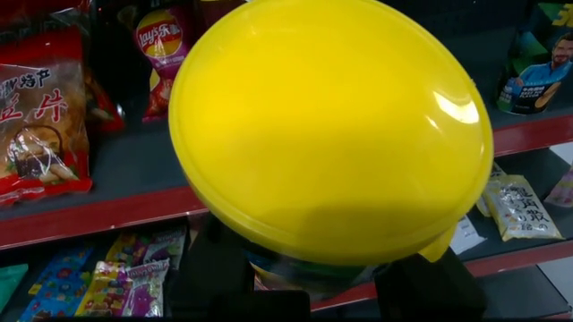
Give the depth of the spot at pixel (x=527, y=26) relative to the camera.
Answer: 33.8 cm
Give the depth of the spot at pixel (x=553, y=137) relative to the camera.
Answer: 35.9 cm
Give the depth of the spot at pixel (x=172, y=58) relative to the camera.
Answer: 44.7 cm
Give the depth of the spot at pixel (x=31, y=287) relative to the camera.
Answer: 72.4 cm
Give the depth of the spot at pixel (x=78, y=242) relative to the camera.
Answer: 79.8 cm
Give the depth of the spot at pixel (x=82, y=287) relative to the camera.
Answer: 71.6 cm
